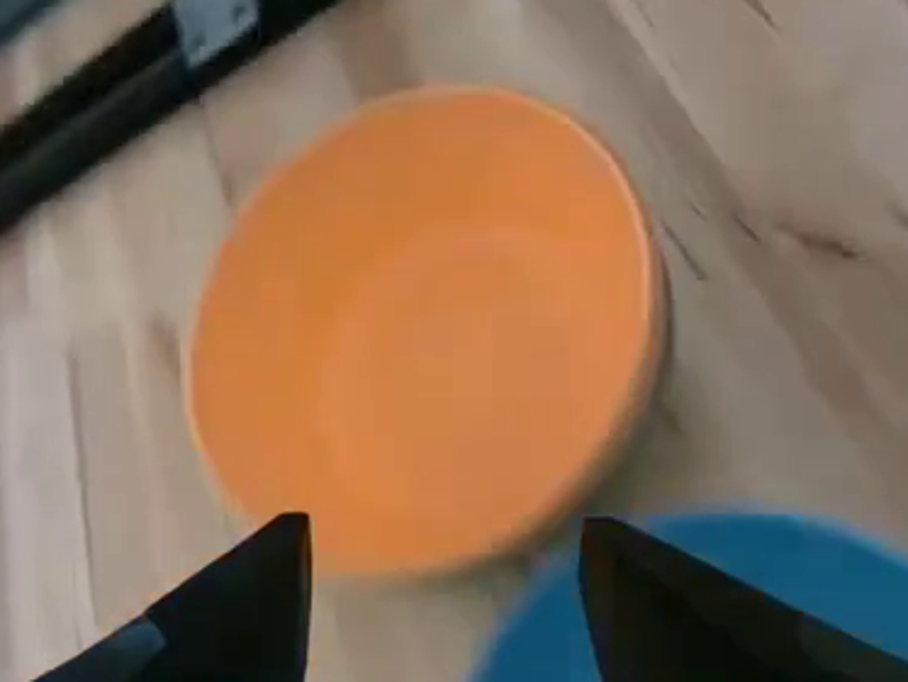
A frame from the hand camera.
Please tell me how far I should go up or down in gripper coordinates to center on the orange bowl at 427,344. 0.023 m down
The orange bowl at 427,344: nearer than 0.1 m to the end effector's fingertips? no
